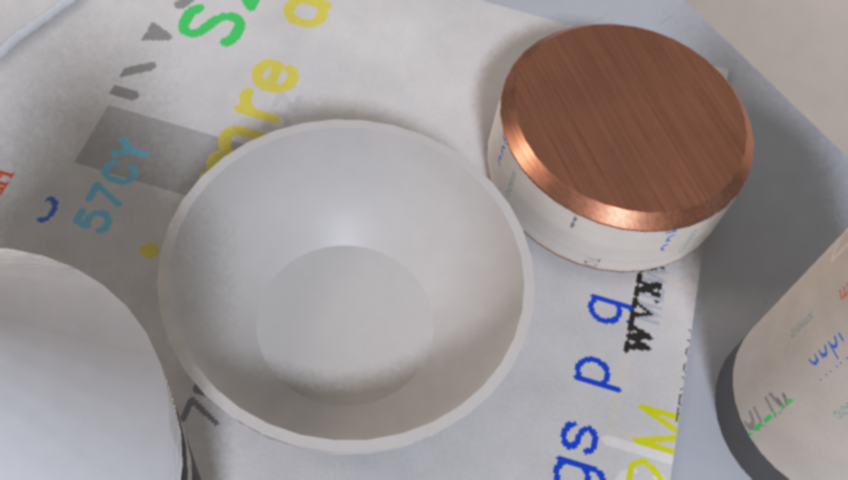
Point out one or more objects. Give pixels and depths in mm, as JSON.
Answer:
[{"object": "bowl", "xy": [345, 286], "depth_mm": 299}]

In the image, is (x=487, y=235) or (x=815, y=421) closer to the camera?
(x=815, y=421)

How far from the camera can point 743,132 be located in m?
0.308

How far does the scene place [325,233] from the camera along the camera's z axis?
1.000 ft

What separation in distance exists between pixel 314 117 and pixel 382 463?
128 millimetres

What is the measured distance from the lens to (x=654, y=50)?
32.2 cm

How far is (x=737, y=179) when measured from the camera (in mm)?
300

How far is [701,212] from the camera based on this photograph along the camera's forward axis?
29.3 centimetres

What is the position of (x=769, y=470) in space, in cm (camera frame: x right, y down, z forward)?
(10.1, 6.8, 27.7)

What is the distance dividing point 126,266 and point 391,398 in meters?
0.095

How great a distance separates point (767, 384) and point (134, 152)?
0.705 ft

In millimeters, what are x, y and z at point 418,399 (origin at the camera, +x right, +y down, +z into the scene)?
(-2, 47, 276)

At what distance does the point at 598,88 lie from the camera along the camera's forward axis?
1.021 feet

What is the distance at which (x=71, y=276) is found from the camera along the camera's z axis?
6.03 inches

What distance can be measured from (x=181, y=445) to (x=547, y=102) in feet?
0.599

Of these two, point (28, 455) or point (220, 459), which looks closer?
point (28, 455)

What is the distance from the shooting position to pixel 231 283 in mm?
287
